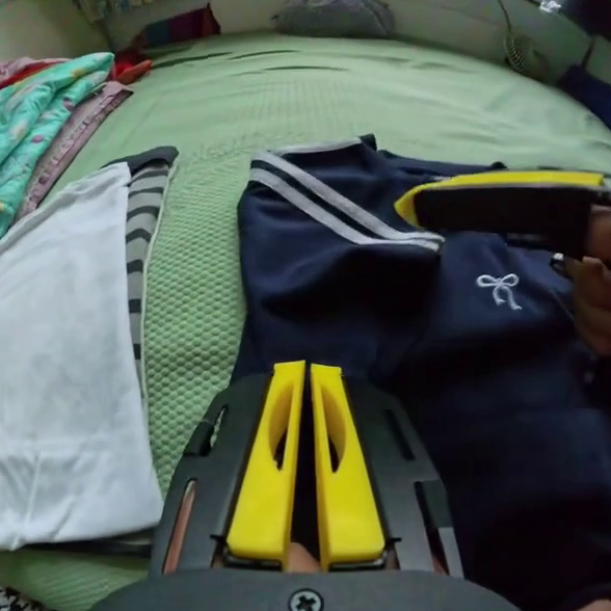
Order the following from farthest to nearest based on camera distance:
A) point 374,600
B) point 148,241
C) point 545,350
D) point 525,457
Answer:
1. point 148,241
2. point 545,350
3. point 525,457
4. point 374,600

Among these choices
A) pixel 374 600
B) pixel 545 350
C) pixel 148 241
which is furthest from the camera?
pixel 148 241

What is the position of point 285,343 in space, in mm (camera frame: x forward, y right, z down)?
(197, -14, 25)

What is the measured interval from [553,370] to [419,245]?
161 millimetres

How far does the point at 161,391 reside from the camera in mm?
196

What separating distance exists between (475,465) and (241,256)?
0.780 feet

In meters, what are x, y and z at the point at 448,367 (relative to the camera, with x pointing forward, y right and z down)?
(0.196, 0.106, 0.041)

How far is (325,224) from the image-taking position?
0.250m

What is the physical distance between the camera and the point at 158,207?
27.7 centimetres

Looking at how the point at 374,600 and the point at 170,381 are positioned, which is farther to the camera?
the point at 170,381

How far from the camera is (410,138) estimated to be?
36.4 cm

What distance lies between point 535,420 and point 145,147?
1.944 feet

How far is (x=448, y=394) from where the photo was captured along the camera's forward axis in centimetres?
18.9

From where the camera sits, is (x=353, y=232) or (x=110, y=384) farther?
(x=353, y=232)

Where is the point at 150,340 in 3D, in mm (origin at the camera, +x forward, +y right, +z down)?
(213, -123, 22)

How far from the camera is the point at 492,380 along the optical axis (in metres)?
0.193

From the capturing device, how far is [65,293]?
21.9cm

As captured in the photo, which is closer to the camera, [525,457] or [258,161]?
[525,457]

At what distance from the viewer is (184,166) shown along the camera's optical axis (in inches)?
13.40

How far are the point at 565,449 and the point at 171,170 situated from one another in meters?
0.491

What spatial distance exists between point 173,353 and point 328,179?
208 millimetres

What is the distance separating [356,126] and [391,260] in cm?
26.6

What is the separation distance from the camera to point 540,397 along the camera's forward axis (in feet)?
0.606
